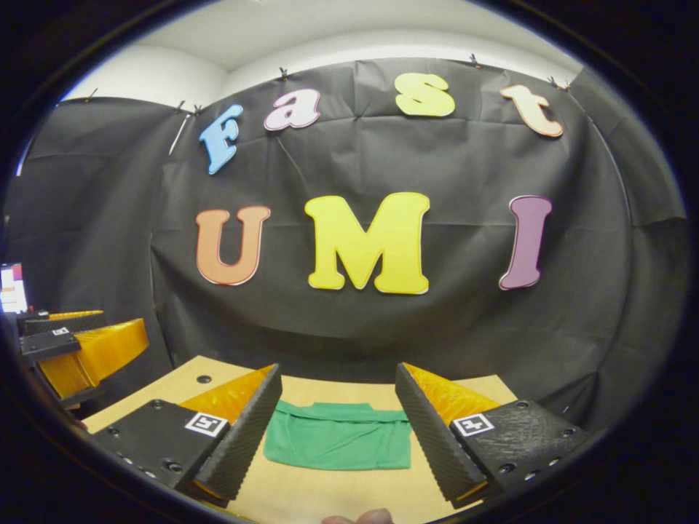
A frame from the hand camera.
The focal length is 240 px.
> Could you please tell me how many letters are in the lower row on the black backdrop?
There are three letters in the lower row.
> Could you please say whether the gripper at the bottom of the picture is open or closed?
It is open.
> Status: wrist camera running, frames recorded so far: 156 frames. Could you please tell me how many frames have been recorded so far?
So far, 156 frames have been recorded.
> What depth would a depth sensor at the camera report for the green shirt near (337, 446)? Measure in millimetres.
~346 mm
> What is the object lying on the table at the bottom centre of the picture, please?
It is a piece of folded green cloth.
